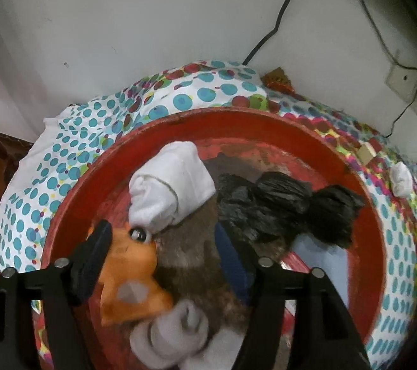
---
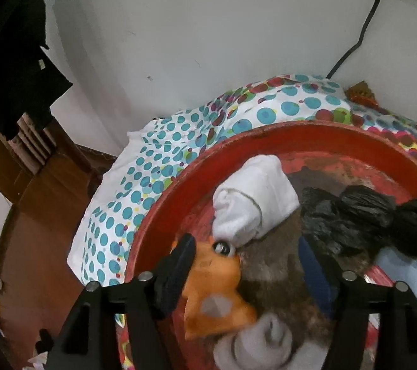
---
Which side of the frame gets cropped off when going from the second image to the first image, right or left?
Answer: left
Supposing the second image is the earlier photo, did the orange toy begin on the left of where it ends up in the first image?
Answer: no
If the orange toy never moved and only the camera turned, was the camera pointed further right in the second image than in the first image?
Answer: no
